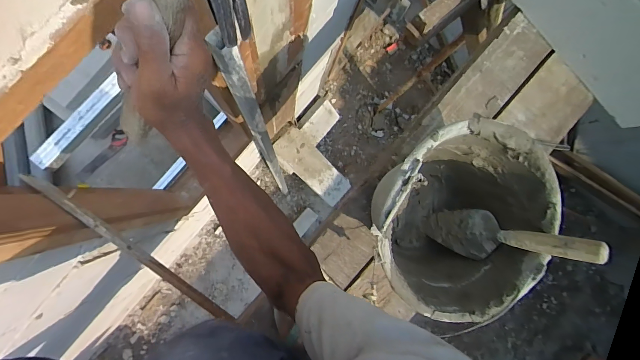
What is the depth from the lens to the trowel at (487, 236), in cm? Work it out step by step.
Opposite edges: (429, 216), (606, 262)
Real size parallel to the image plane: about 30.2 cm
Size in the image = sqrt((606 - 429)^2 + (262 - 216)^2) = 183 px
Focal length: about 320 px
Distance = focal length * real size / size in the image = 320 * 30.2 / 183 = 52.8 cm
